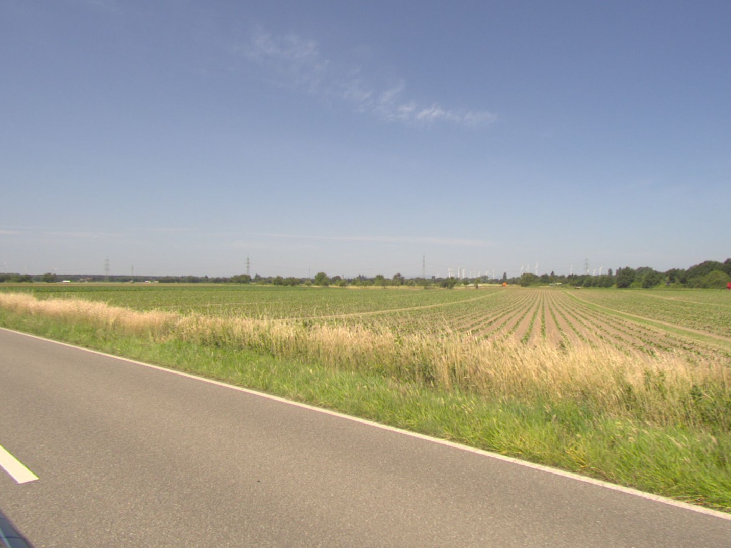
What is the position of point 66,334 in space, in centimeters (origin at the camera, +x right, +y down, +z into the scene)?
(-755, 149, 1340)

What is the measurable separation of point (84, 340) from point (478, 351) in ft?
33.1

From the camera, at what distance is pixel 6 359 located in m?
9.93

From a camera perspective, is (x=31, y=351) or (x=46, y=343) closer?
(x=31, y=351)

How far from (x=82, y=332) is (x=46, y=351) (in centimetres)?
290

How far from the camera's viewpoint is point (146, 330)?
13.8m

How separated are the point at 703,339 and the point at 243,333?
71.4 feet

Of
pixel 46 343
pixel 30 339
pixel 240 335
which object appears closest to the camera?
pixel 240 335

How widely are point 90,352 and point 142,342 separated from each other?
55.3 inches

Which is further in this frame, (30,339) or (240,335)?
(30,339)

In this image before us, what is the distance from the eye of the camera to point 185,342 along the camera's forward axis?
40.3 ft

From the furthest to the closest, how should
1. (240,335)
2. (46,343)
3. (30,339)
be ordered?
(30,339), (46,343), (240,335)

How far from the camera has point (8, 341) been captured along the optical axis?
1292 cm

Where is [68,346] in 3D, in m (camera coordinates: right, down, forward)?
(-6.69, 1.59, 11.95)

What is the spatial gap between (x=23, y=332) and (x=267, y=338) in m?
9.12

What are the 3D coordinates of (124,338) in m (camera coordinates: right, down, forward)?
(-6.01, 1.55, 13.14)

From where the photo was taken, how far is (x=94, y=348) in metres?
11.6

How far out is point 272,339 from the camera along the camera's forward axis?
10.7 metres

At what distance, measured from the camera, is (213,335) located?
11.5 m

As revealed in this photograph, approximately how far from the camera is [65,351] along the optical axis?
36.4 ft

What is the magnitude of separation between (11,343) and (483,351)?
11.9 meters

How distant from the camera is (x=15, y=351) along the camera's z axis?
11134 mm
